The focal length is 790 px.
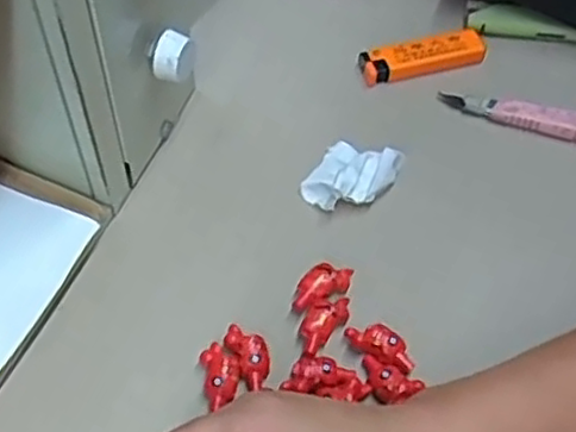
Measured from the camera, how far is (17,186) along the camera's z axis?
0.450 m

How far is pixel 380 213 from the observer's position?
0.467 m

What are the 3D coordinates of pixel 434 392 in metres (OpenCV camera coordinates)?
(0.065, 0.078, 0.347)

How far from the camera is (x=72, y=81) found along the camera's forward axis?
37.0cm

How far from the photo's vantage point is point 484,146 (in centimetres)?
50.2

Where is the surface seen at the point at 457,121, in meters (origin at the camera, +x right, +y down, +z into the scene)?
(0.108, -0.059, 0.510)

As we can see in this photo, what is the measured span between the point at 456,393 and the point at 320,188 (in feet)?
0.548

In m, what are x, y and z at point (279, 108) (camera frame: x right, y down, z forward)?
(-0.006, -0.068, 0.516)

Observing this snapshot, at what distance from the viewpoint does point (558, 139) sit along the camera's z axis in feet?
1.644

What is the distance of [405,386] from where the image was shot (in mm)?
391

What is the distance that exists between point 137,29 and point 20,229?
0.408ft

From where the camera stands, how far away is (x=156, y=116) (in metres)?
0.481

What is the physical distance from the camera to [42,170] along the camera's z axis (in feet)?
1.485

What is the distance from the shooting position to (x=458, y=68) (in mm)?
529
